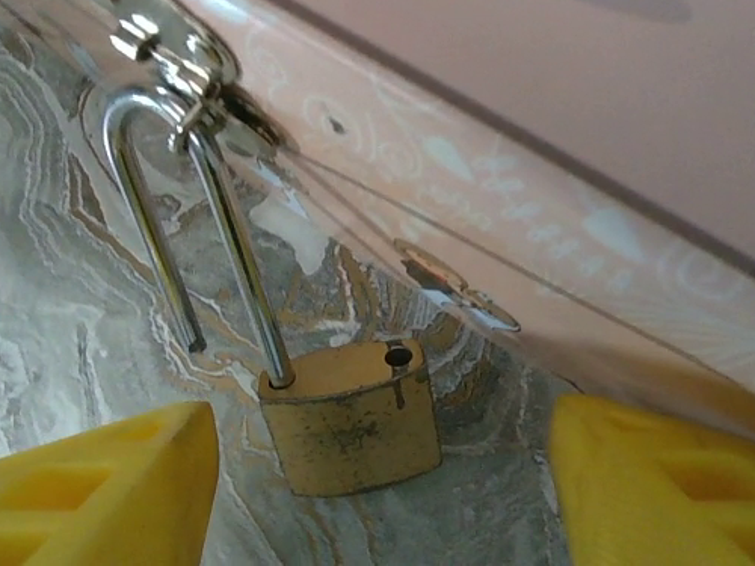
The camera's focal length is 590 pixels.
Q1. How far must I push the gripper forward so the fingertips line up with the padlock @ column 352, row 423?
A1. 1.0 cm

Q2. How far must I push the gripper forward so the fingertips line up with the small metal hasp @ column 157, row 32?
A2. 1.1 cm

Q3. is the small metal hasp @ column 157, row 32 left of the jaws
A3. Yes

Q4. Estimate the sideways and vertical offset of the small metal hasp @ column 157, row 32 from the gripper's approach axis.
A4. Left: 3.0 cm; up: 5.9 cm

